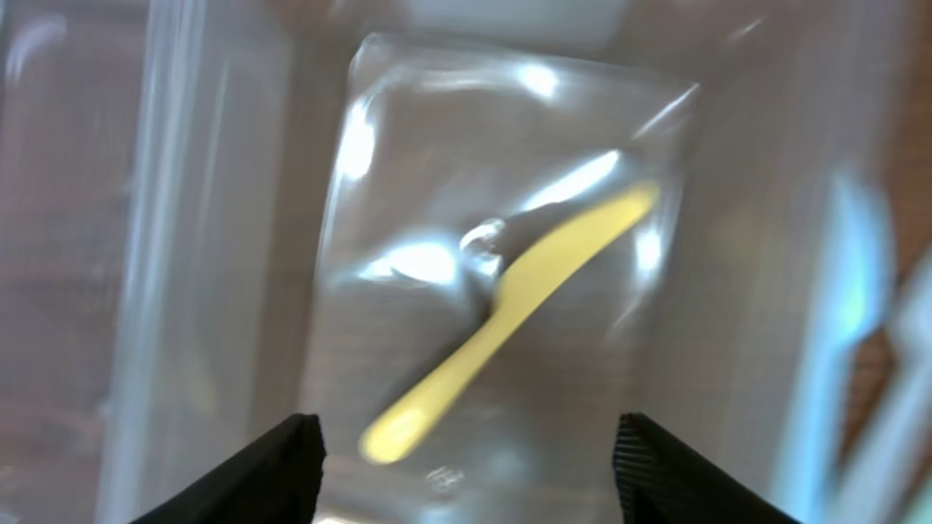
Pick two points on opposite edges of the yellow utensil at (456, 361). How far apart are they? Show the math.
Actual span ≈ 18.2 cm
Opposite edges: (363, 456), (625, 191)
Apparent span = sqrt((625 - 363)^2 + (456 - 191)^2) = 373 px
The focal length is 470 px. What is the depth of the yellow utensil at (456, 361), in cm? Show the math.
Depth = focal length * actual span / apparent span = 470 * 18.2 / 373 = 22.9 cm
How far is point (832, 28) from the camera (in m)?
0.21
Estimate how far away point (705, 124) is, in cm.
21.3
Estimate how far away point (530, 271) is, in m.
0.22
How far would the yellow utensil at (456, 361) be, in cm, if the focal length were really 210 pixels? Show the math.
Depth = focal length * actual span / apparent span = 210 * 18.2 / 373 = 10.2 cm
